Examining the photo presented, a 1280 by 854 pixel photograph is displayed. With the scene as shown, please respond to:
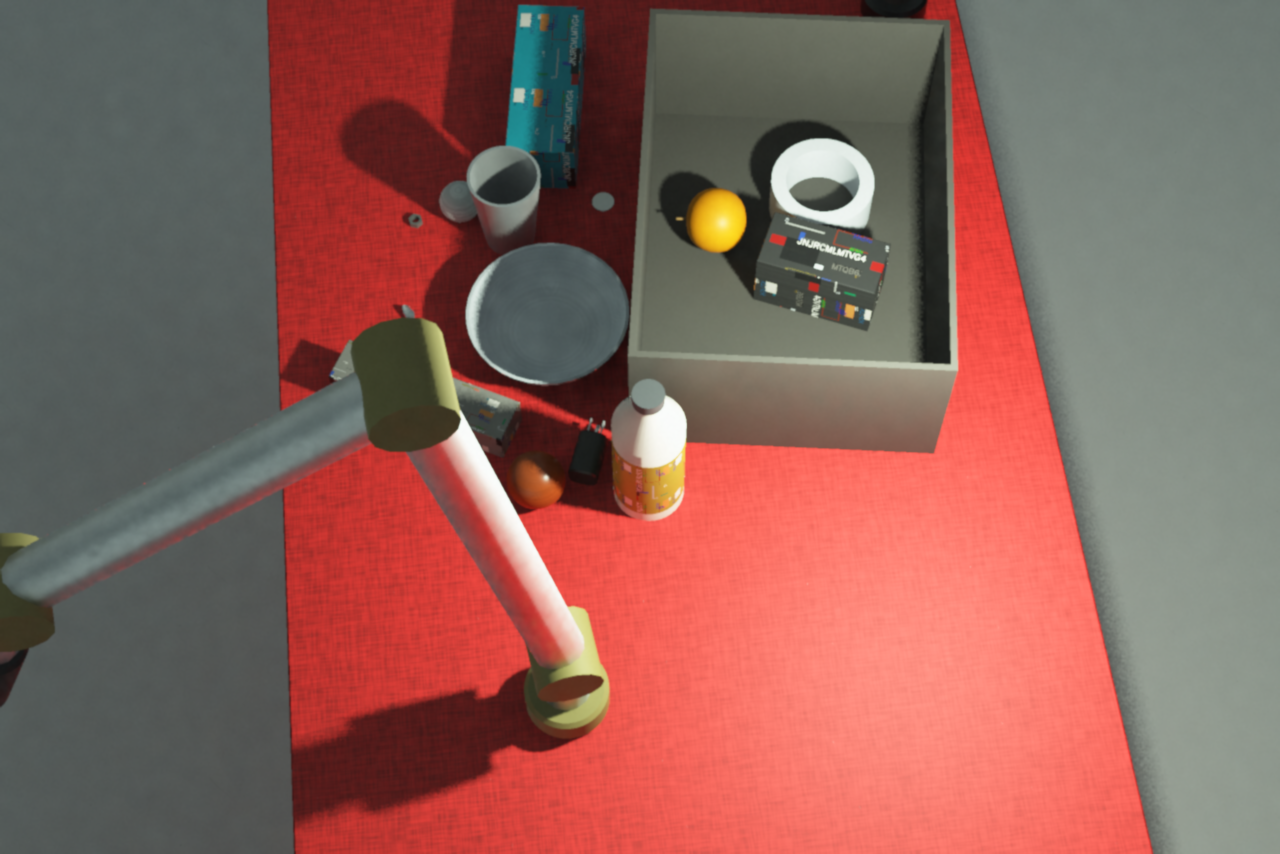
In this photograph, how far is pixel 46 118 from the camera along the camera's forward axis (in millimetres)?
3185

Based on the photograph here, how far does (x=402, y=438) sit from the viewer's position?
1.254m

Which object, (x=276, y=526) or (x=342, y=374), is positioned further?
(x=276, y=526)

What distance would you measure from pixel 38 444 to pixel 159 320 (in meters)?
0.260

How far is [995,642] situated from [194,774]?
1271 millimetres

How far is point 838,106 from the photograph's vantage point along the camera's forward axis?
2.118 meters

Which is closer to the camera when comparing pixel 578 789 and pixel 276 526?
pixel 578 789

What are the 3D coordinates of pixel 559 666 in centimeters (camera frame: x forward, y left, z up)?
(170.2, 6.9, -20.4)

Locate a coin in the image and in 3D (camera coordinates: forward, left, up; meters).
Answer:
[603,202], at (2.095, 0.038, 0.236)

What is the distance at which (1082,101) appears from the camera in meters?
3.190

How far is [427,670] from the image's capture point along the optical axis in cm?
186.1

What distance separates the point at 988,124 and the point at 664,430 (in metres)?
1.551

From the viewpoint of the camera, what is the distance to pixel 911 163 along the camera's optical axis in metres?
2.115

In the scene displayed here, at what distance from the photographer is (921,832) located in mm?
1788

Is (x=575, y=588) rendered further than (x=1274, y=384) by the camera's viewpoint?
No

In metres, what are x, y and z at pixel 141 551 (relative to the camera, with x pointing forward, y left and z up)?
(1.336, 0.334, -0.083)

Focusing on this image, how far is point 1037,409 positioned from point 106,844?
4.623ft

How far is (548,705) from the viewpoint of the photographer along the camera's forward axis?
71.18 inches

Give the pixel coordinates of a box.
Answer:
(821,271)
